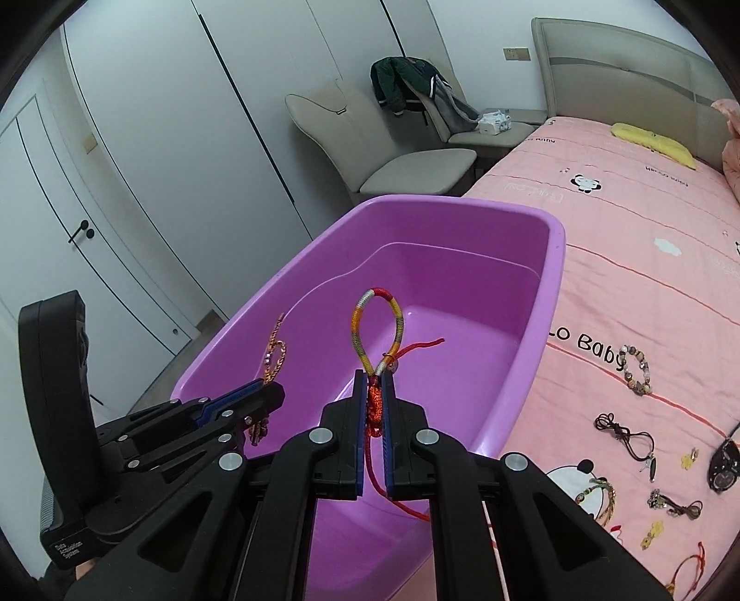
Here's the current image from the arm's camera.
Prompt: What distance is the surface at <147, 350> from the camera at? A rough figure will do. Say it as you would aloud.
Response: one thousand two hundred ninety-three millimetres

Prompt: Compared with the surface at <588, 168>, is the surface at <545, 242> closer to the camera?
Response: yes

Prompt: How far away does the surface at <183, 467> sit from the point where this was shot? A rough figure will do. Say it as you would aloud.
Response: eighty-nine millimetres

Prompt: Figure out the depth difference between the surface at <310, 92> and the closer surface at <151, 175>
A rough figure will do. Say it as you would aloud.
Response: one hundred seventy-nine millimetres

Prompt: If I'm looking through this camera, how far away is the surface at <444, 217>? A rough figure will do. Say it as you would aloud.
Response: three hundred five millimetres

